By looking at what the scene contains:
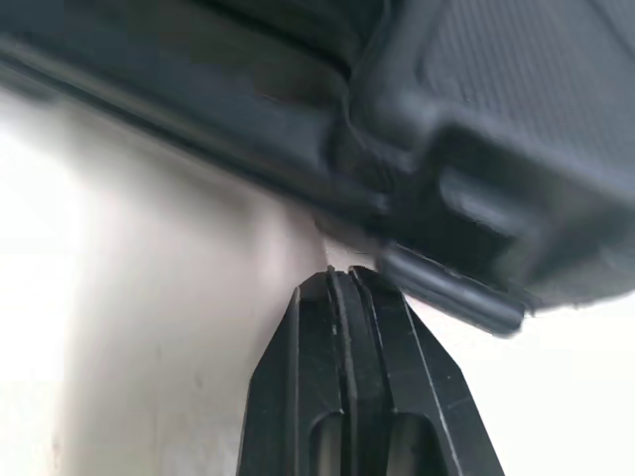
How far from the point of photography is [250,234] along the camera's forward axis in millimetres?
100

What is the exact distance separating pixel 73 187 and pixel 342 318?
0.243 ft

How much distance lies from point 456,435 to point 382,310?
2.2 cm

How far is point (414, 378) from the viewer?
60 mm

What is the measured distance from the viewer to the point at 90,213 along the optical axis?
9.4 cm

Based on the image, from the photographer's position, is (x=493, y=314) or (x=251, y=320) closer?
(x=493, y=314)

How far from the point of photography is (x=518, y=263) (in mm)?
68

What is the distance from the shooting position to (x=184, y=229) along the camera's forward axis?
0.319ft

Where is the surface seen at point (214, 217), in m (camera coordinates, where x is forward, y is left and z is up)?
(0.099, 0.026, 0.006)

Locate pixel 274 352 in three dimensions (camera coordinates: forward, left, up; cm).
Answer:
(6.7, 0.7, -1.9)

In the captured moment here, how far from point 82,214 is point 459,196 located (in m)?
0.086

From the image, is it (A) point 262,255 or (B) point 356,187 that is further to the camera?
(A) point 262,255

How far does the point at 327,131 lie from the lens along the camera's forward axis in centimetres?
6.5

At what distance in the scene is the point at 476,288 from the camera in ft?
0.237

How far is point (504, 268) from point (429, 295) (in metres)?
0.014

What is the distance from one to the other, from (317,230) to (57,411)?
69 mm

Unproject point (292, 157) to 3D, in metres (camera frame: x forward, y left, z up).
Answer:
(0.066, 0.004, 0.014)

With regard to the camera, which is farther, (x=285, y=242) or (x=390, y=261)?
(x=285, y=242)

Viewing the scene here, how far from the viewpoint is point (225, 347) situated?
92 mm

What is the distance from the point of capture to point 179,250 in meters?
0.096

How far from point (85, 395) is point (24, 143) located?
2.48 inches
